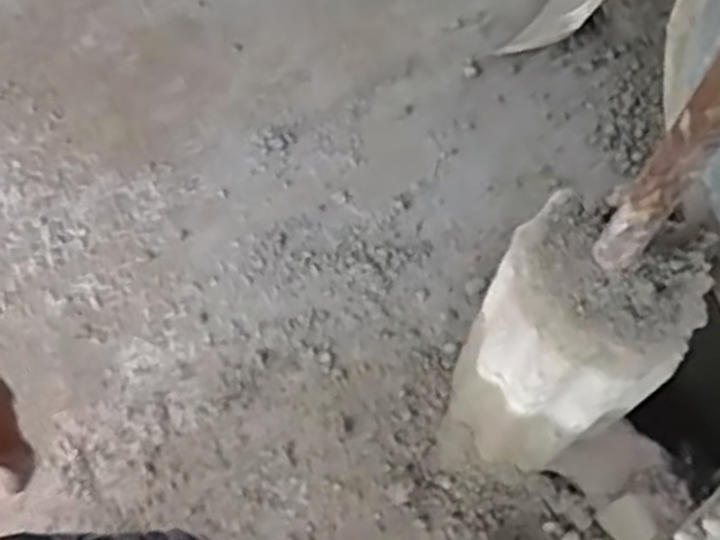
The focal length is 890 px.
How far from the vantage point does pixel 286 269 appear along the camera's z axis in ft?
5.076

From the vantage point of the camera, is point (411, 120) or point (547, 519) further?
point (411, 120)

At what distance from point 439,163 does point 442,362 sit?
39.8 cm

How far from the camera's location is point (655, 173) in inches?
30.86

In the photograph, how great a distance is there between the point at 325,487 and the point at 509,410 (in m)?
0.363

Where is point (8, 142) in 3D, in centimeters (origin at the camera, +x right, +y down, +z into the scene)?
(-65.3, -23.7, 164.0)

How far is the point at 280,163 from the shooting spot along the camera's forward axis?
163.7 centimetres

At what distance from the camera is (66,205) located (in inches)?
62.58

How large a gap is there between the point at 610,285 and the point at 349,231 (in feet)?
2.360

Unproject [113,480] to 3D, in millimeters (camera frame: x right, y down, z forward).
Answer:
(-388, 332, 1395)

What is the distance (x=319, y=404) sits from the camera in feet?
4.780

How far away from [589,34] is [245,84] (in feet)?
2.293

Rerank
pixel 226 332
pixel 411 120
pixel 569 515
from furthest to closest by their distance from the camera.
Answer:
pixel 411 120
pixel 226 332
pixel 569 515

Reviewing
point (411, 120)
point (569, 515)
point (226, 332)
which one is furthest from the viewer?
point (411, 120)

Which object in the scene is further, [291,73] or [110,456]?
[291,73]

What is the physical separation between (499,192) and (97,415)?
804 millimetres

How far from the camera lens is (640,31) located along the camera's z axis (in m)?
1.797

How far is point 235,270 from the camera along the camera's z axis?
1.548 m

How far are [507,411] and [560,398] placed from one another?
4.69 inches

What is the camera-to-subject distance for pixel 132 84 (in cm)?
171.9

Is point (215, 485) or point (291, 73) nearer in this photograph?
point (215, 485)

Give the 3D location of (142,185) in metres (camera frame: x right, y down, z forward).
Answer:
(-0.394, -0.154, 1.608)

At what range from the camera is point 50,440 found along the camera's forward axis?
1409 mm
